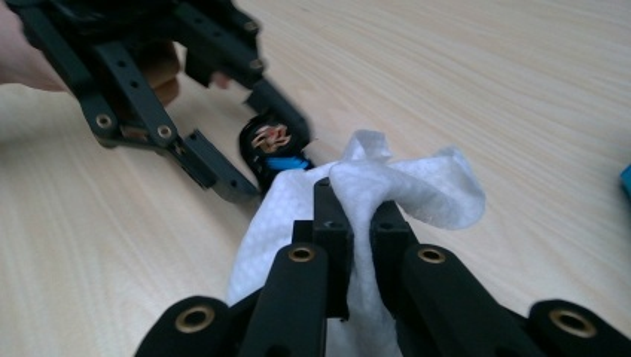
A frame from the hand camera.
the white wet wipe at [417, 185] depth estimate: 0.094 m
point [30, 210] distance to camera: 0.214 m
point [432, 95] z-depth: 0.255 m
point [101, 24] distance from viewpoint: 0.135 m
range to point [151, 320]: 0.166 m
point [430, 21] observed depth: 0.324 m
